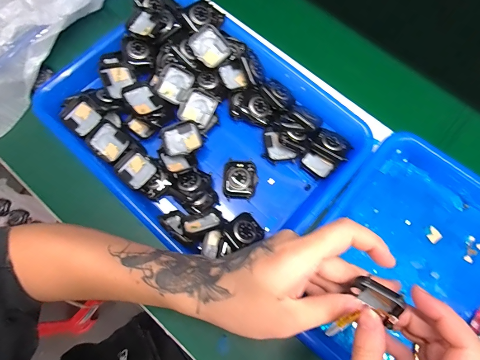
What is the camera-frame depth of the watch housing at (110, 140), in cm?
33.6
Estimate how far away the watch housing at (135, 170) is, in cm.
32.9
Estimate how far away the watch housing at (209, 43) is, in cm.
35.2
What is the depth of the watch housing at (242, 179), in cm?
33.4
